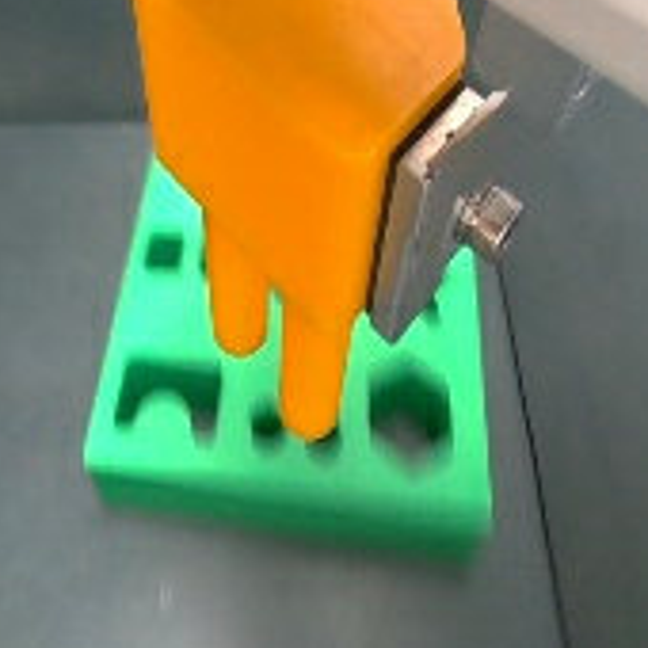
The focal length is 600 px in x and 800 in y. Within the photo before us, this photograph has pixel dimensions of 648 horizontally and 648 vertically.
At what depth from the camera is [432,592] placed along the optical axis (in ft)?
1.19

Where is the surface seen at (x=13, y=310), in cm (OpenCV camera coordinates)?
(-23.5, -0.7, 42.7)

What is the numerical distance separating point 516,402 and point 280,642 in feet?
0.65

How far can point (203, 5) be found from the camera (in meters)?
0.12

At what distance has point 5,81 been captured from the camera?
492mm

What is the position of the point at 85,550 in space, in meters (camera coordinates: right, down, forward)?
(-0.147, 0.106, 0.357)

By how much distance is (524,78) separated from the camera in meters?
0.10

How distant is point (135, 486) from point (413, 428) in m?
0.18

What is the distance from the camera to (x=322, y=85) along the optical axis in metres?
0.11

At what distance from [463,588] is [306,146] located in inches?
11.91

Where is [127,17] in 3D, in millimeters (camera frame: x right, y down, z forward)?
(-160, -189, 467)

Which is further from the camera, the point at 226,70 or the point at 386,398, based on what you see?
the point at 386,398

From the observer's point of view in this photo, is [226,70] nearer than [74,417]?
Yes

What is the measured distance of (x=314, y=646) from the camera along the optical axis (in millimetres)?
345

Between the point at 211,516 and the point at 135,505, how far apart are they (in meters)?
0.05

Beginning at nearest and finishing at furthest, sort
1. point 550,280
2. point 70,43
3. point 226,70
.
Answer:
point 226,70 → point 550,280 → point 70,43

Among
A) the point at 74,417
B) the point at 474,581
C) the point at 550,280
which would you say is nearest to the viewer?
the point at 474,581

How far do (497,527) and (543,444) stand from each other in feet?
0.17

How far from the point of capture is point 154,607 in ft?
1.14

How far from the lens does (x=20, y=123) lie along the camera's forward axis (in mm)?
513

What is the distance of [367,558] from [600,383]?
6.43 inches

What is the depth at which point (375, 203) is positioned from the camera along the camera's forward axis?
0.385 feet

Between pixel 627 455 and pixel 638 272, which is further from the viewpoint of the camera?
pixel 638 272
